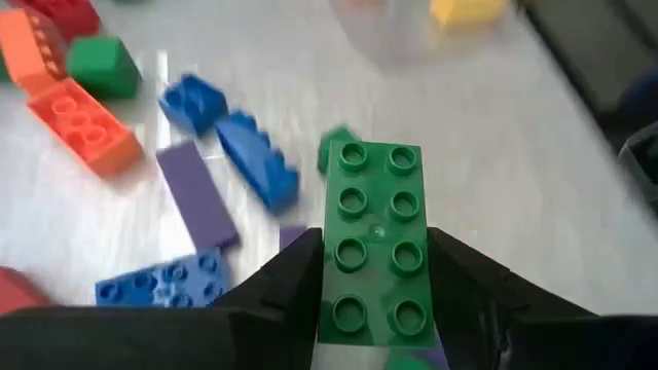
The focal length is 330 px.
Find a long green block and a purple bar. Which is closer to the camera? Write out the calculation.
Long green block: pixel (101, 67), depth ≈ 22.1 cm
Purple bar: pixel (202, 209), depth ≈ 19.9 cm
Compare the depths: 19.9 < 22.1
Answer: purple bar
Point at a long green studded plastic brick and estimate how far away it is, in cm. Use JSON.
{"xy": [375, 309], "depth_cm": 9.1}
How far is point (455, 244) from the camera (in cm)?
9.1
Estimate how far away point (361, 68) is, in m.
0.284
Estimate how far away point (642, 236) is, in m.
0.239
